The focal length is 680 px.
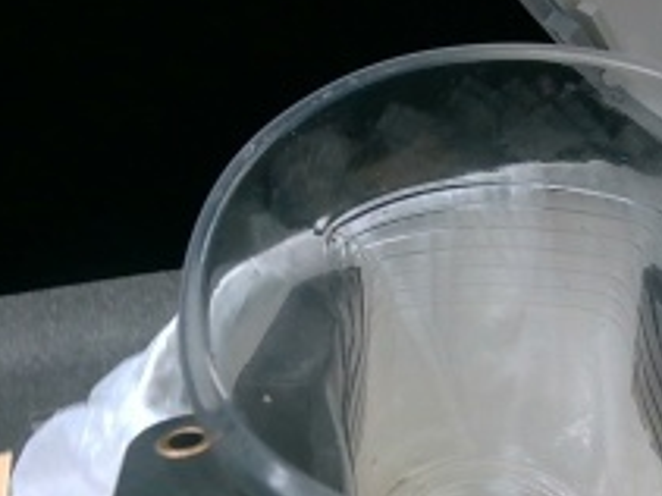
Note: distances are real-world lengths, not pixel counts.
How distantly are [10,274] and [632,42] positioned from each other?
1372 millimetres

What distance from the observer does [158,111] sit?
1188mm

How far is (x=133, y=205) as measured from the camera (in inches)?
51.65

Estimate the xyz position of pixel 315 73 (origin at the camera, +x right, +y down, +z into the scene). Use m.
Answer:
(-0.021, -0.289, 1.164)

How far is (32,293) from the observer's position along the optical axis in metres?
1.496

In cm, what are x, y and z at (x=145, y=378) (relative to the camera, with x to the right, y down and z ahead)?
(-4.6, 3.4, 18.3)

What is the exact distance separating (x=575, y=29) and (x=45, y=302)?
4.690 ft

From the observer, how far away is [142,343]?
1.366m

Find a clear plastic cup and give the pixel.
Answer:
[252,230]

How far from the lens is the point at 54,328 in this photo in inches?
55.72

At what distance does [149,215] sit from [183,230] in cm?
7.0

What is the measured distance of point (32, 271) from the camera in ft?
4.569

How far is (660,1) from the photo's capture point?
0.176m

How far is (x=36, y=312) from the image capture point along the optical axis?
1454 mm
